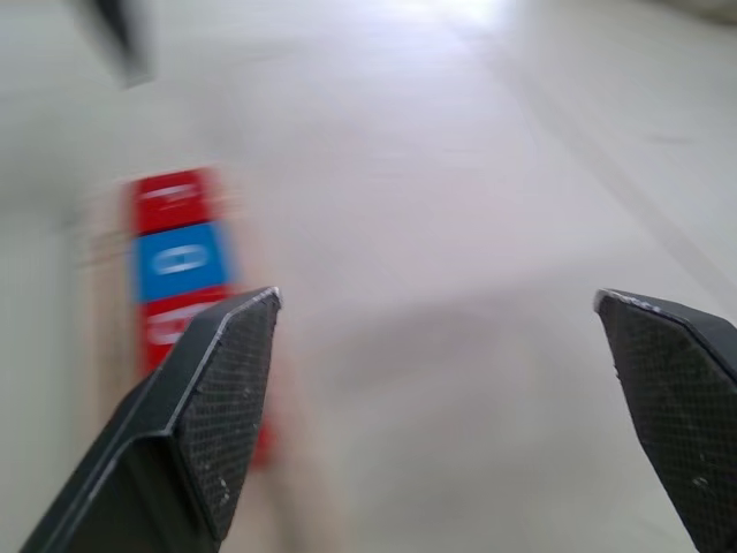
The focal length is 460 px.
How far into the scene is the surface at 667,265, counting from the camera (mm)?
162 mm
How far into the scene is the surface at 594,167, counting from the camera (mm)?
196 mm
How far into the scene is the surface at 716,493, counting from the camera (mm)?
64 mm
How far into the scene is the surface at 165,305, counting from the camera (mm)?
136 mm
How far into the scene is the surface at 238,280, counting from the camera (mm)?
149 mm
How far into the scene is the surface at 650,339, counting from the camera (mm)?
80 mm
